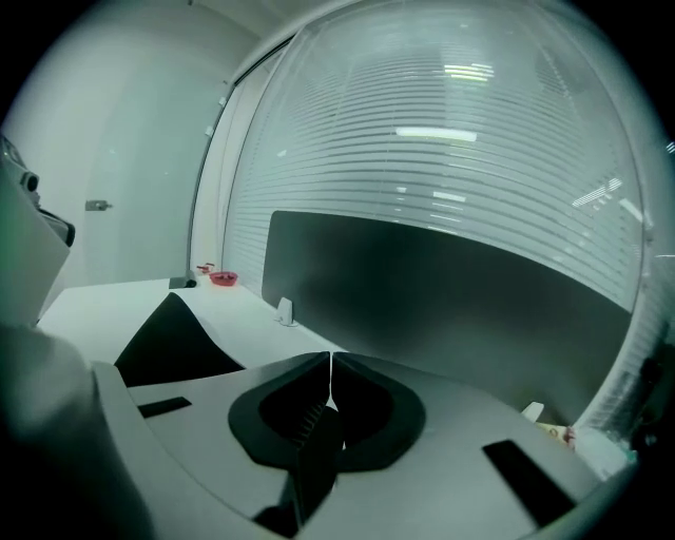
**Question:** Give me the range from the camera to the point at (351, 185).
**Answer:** 29.6 centimetres

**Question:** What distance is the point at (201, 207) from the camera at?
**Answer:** 118.2 centimetres

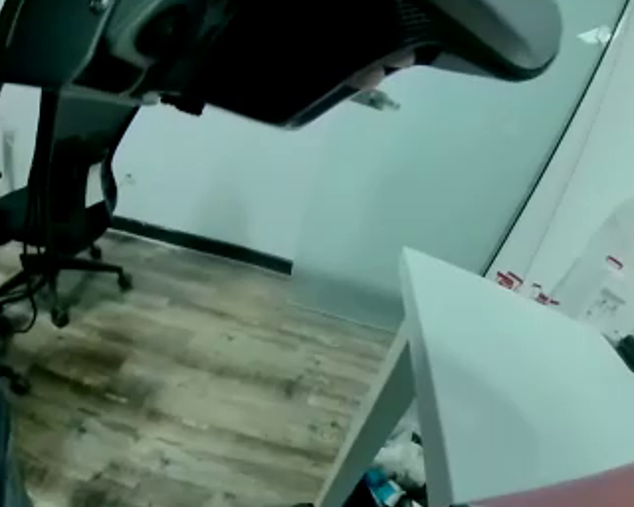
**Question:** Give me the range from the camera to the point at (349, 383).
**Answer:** 114.5 centimetres

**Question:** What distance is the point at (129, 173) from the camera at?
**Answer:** 176.2 centimetres

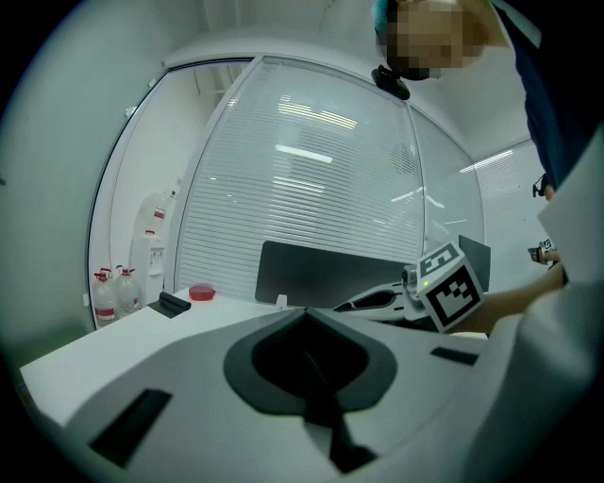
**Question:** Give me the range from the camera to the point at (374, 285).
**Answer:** 58.9 centimetres

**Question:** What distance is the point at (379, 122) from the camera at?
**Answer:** 70.4 centimetres

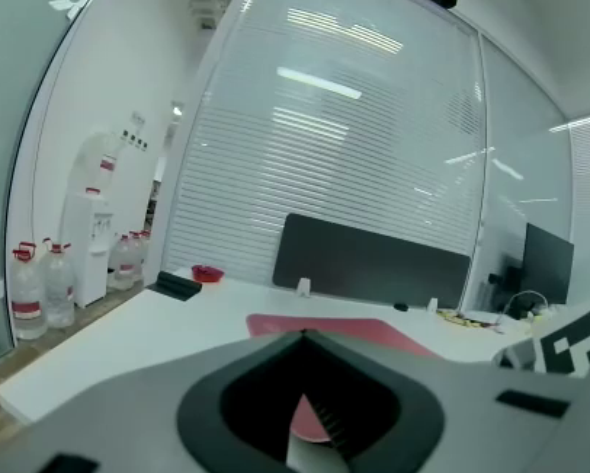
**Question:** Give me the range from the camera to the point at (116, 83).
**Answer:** 133.6 centimetres

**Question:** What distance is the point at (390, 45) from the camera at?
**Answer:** 72.0 centimetres

